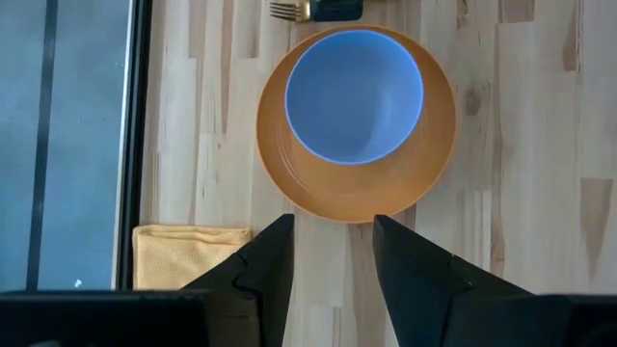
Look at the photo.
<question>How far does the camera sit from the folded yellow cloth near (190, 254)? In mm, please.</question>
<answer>About 438 mm.</answer>
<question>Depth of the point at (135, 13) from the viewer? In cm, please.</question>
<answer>48.9 cm or so.</answer>
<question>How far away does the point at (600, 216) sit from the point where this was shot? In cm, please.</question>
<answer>Maybe 35.7 cm.</answer>
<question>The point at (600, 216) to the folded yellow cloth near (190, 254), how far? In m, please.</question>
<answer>Just about 0.514 m.</answer>
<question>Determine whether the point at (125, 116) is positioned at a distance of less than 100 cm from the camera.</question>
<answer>Yes</answer>
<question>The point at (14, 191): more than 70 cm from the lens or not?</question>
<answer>Yes</answer>
